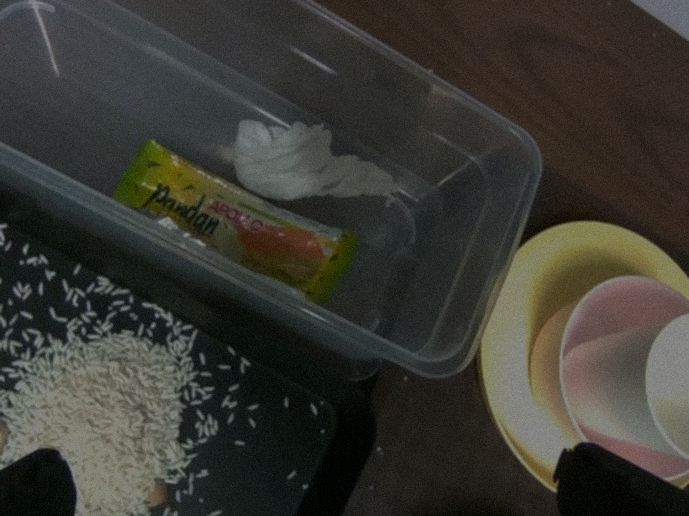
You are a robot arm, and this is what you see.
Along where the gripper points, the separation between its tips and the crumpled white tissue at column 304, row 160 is 9.2 inches.
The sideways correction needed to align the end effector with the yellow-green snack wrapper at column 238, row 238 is 1.7 inches left.
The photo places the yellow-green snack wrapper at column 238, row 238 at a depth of 12.2 inches.
